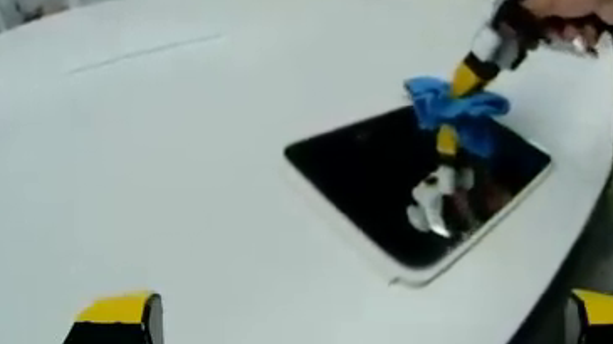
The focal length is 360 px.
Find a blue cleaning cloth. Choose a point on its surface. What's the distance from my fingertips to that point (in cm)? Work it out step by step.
Where the fingertips would meet: at (347, 276), depth ≈ 12.4 cm
Blue cleaning cloth: at (467, 114), depth ≈ 36.5 cm
Forward = object depth - fingertip depth = 36.5 - 12.4 = 24.1 cm
Right of the fingertips ≈ 12.3 cm
Down from the fingertips ≈ -7.6 cm
Distance = √(forward² + right² + down²) = √(24.1² + 12.3² + (-7.6)²) = 28.1 cm
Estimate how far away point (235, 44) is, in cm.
53.5
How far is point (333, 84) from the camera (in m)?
0.438
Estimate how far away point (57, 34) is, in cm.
58.7
